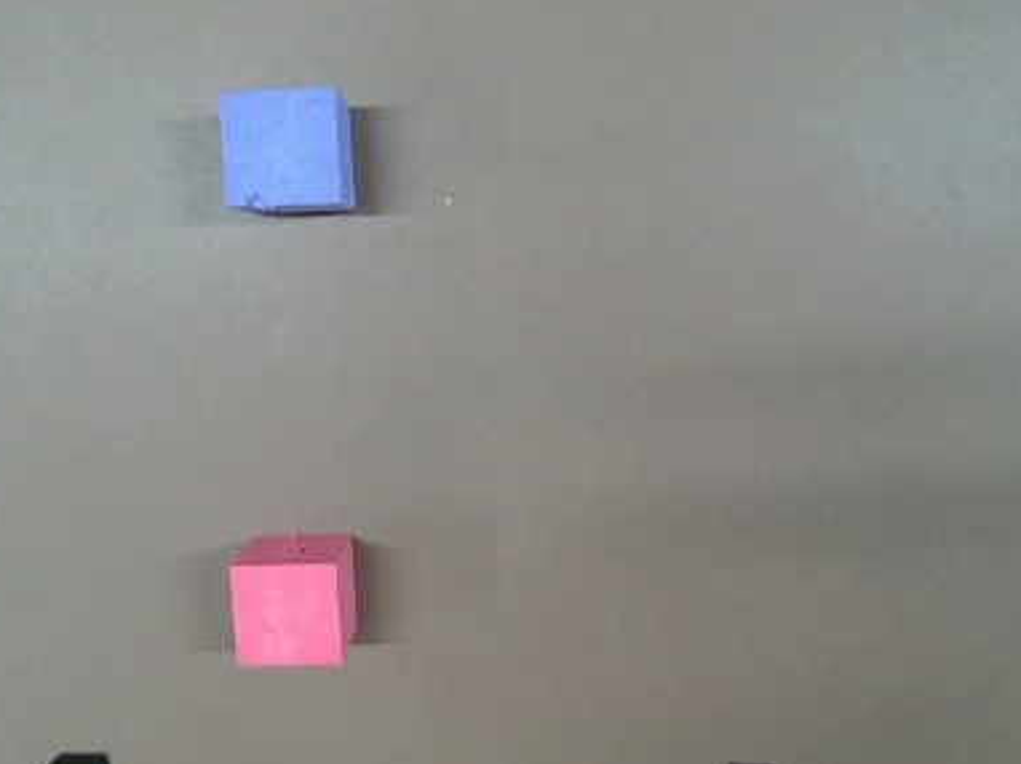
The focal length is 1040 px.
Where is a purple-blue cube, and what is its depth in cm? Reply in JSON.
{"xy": [287, 153], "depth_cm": 53.3}
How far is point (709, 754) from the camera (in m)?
0.651
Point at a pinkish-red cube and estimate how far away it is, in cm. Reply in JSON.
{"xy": [292, 602], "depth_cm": 57.5}
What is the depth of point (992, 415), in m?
0.615
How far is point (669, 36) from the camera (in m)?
0.580
